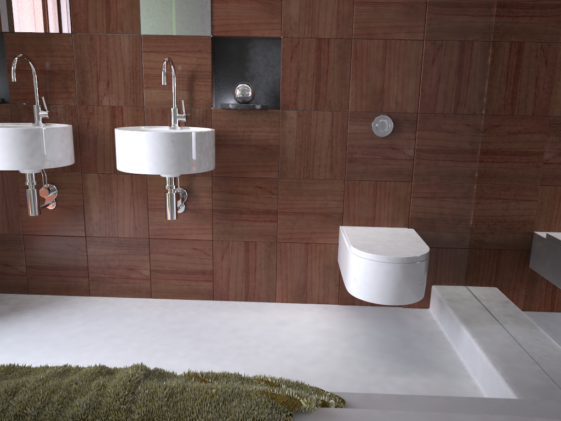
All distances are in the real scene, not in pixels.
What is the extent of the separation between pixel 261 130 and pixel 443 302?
1149 mm

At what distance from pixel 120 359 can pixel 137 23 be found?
4.74ft

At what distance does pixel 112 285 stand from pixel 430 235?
1597 mm

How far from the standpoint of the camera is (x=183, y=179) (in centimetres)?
233

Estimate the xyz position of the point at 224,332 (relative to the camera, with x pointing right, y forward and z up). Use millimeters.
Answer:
(-246, 2129, -534)

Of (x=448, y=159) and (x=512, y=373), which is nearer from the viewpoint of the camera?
(x=512, y=373)

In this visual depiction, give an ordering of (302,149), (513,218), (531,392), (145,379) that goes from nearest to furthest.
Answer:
(145,379) < (531,392) < (513,218) < (302,149)

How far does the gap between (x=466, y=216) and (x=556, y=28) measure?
37.3 inches

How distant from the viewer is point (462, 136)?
2.23 metres

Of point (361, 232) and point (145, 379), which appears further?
point (361, 232)

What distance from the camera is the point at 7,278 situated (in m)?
2.47

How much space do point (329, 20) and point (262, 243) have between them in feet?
3.52

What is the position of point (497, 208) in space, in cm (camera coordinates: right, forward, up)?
(91, 203, 1)

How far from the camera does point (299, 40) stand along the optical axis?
217 centimetres

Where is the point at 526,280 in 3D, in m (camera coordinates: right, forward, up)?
(0.89, 1.77, -0.25)

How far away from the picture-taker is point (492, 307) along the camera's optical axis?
2057 millimetres

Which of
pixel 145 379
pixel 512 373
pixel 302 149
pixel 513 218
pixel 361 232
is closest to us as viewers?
pixel 145 379

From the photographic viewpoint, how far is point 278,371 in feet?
6.01

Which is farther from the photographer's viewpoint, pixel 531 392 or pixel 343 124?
pixel 343 124

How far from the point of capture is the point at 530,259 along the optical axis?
1744 mm

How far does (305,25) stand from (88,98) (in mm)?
1055

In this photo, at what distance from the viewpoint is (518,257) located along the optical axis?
183 centimetres

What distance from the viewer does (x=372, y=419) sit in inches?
31.5
